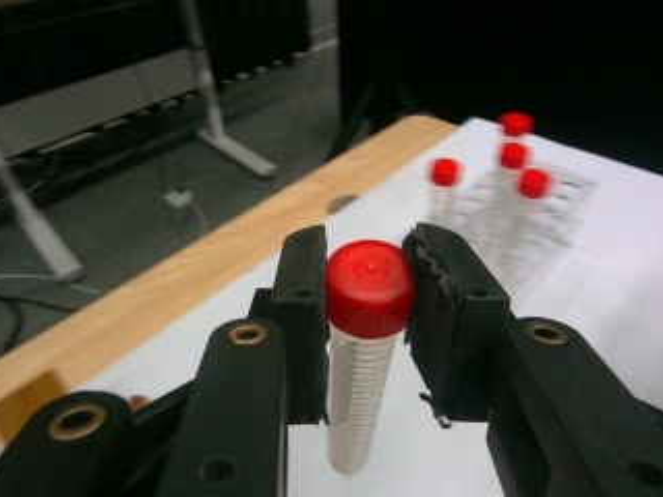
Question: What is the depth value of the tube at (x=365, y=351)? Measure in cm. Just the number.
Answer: 9.7

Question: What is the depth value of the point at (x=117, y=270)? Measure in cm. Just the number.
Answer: 133.3

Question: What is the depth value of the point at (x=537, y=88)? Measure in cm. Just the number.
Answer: 109.5

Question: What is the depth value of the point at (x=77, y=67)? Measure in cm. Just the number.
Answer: 167.1

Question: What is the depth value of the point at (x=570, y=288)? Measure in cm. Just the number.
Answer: 38.7

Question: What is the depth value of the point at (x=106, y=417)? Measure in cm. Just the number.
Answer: 5.7

